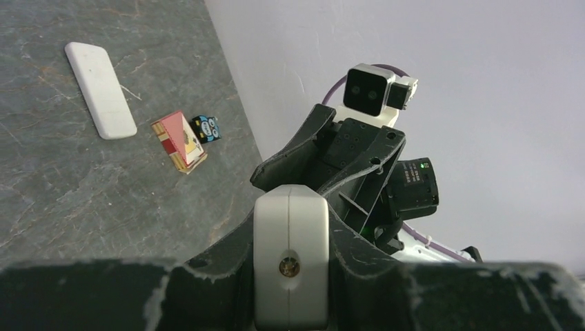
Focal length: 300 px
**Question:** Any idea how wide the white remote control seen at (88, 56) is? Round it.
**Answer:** About 5 cm

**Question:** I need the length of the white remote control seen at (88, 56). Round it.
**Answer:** About 13 cm

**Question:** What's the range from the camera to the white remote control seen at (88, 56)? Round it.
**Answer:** About 40 cm

